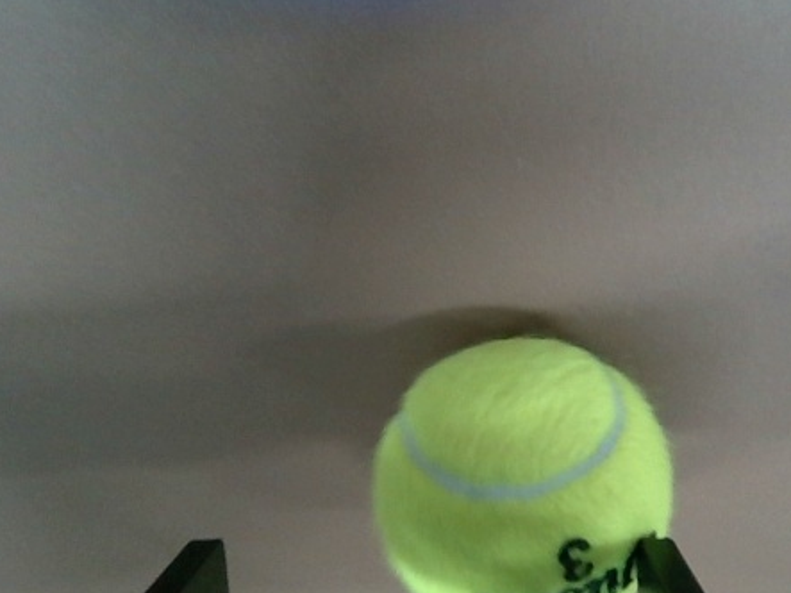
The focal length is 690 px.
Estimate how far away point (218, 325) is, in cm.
17.0
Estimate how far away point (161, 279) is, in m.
0.164
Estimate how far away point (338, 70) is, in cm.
13.8
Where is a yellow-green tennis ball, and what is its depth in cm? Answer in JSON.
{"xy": [522, 465], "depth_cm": 13.4}
